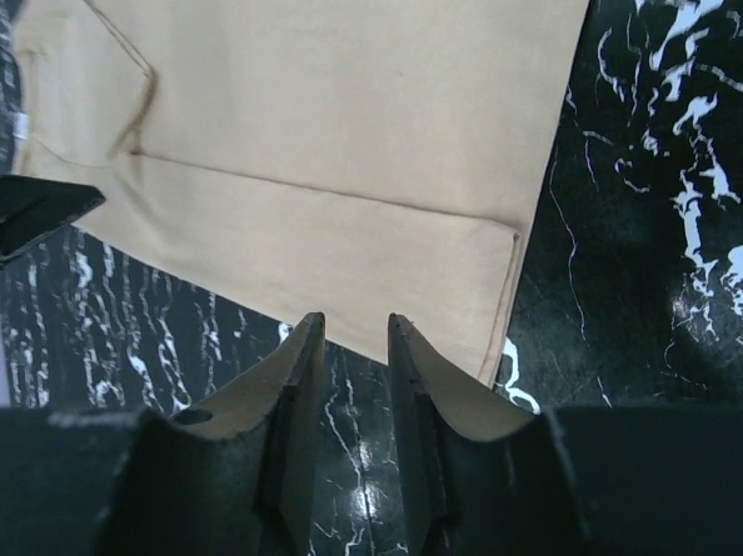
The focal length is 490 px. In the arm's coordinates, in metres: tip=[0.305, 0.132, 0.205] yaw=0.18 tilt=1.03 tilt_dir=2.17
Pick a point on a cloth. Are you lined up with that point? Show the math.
Cloth: at (307, 134)
Going straight down, the gripper lands at: (525, 297)
Gap right in the picture ≈ -0.163 m
Gap up in the picture ≈ 0.125 m
Picture right, in the arm's axes = (cos(yaw), sin(yaw)) = (cos(0.18), sin(0.18)) = (0.984, 0.179)
Picture up, in the arm's axes = (-sin(yaw), cos(yaw)) = (-0.179, 0.984)
Move = gap right * picture right + gap up * picture up = -0.163 * (0.984, 0.179) + 0.125 * (-0.179, 0.984) = (-0.183, 0.094) m
New position = tip + move = (0.305, 0.132) + (-0.183, 0.094) = (0.122, 0.226) m
Length of the move = sqrt((-0.183)^2 + 0.094^2) = 0.206 m
Lined up (within 0.02 m)? 0.206 >= 0.02, so no
